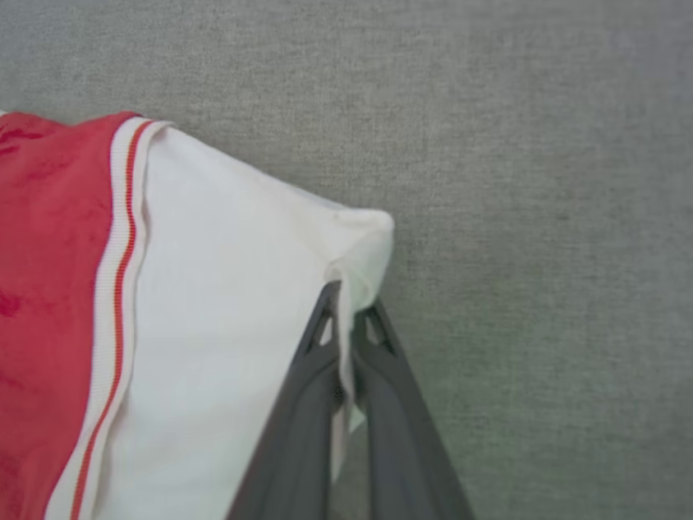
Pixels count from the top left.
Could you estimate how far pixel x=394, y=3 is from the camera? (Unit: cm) 15.7 cm.
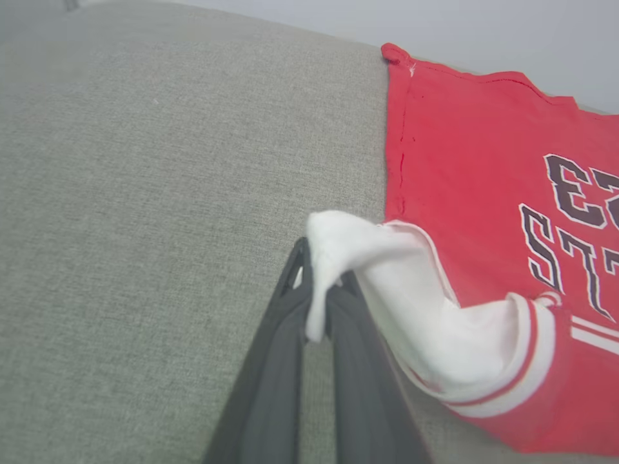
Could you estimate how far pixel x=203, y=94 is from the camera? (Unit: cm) 25.8 cm.
